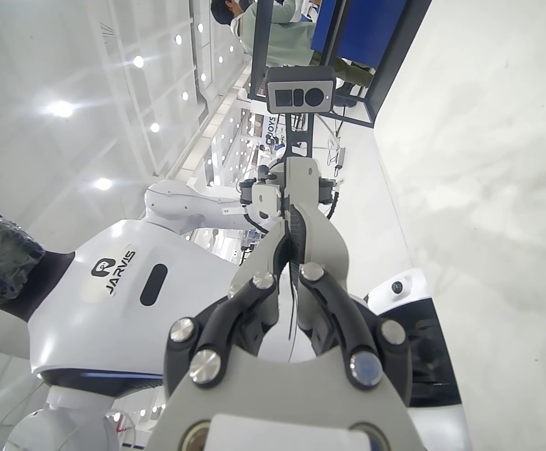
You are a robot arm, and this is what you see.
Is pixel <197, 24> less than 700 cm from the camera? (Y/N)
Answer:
Y
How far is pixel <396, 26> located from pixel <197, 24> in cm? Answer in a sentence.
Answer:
Measured point to point, pixel <396, 26> and pixel <197, 24> are 551.8 cm apart.
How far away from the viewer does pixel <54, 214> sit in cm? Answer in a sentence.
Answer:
In this image, the depth of pixel <54, 214> is roughly 316.3 cm.
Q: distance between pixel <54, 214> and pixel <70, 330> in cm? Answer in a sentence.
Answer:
As the crow flies, pixel <54, 214> to pixel <70, 330> is 412.9 cm.
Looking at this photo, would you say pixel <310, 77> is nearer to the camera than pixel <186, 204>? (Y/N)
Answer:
Y
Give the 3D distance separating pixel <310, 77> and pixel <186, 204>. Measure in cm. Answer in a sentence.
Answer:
In the real scene, pixel <310, 77> and pixel <186, 204> are separated by 40.7 cm, point to point.
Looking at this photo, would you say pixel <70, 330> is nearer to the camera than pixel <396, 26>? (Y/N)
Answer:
Y
